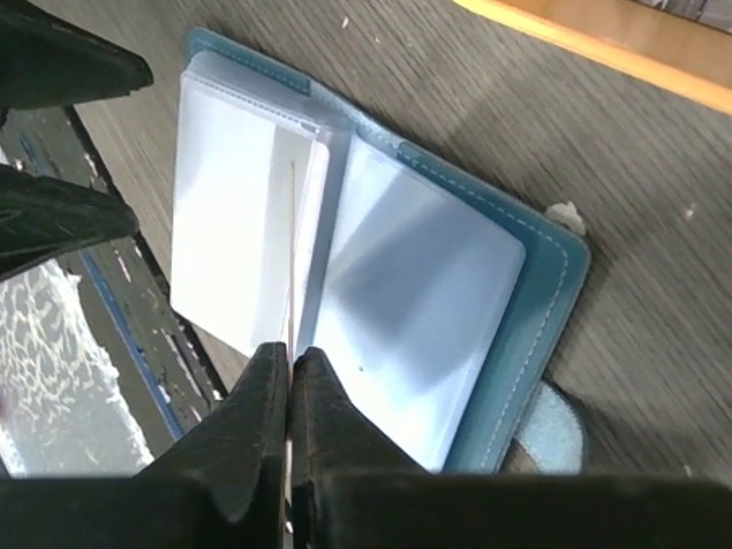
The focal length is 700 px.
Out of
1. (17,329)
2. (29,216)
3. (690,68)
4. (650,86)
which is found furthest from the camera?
(17,329)

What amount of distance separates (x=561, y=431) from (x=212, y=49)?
160 millimetres

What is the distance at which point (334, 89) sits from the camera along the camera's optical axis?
206 mm

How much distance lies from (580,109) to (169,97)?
0.18 metres

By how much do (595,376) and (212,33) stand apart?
16.1 centimetres

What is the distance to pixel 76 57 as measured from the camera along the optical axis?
242mm

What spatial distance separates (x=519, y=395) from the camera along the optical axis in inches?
6.96

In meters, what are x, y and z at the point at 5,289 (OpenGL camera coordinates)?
(-0.289, -0.012, -0.537)

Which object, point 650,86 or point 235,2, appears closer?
point 650,86

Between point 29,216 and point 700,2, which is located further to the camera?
point 29,216

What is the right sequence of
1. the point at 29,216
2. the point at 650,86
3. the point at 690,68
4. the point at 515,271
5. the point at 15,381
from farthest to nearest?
1. the point at 15,381
2. the point at 29,216
3. the point at 515,271
4. the point at 650,86
5. the point at 690,68

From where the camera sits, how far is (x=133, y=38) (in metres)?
0.28

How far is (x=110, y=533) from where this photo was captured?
31mm

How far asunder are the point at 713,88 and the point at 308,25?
0.14 m

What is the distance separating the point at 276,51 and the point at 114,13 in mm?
113

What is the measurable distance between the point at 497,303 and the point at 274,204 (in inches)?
3.06

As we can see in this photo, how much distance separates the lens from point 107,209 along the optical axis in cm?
22.0

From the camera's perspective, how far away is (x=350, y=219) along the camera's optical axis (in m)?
0.20

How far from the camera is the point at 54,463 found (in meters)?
0.58

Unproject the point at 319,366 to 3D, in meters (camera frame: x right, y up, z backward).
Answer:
(-0.009, -0.017, -0.126)

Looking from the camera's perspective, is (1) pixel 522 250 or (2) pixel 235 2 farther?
(2) pixel 235 2

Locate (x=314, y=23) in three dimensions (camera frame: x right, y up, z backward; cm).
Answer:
(-1.5, 7.3, -20.4)

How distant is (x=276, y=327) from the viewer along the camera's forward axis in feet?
0.77
